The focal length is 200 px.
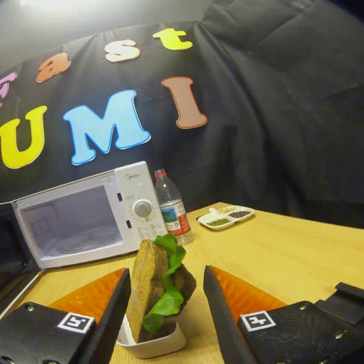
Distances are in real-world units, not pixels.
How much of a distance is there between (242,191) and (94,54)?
43.70 inches

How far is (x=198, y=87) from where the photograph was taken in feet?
2.665

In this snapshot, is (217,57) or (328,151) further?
(217,57)

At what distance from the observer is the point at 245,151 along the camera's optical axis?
82.0 cm

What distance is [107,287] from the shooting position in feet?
0.332

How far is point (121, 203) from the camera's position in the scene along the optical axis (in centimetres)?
44.2

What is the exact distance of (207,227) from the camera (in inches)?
20.94

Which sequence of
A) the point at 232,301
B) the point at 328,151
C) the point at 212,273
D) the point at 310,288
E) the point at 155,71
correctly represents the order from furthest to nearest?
the point at 155,71 → the point at 328,151 → the point at 310,288 → the point at 212,273 → the point at 232,301

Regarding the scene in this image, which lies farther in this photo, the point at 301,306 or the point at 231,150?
the point at 231,150

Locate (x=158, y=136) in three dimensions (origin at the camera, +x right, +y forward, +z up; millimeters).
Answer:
(-91, 765, 210)

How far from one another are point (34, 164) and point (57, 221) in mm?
432

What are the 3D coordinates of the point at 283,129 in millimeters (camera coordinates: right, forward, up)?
(394, 662, 236)

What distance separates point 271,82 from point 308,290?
804mm

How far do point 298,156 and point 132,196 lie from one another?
1.971 feet

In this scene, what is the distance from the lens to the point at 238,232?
43.9 cm

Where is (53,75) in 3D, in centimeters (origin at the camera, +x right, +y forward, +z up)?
(-65.9, 71.6, 66.6)

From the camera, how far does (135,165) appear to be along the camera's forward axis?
0.420 meters

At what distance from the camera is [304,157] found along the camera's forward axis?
0.609 metres

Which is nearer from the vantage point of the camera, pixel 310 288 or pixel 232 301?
pixel 232 301

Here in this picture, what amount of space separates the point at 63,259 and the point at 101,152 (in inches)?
19.08

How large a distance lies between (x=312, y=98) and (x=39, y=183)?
112.6 cm

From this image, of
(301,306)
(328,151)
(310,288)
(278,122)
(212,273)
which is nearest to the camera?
(301,306)

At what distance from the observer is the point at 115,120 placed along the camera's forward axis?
0.737m
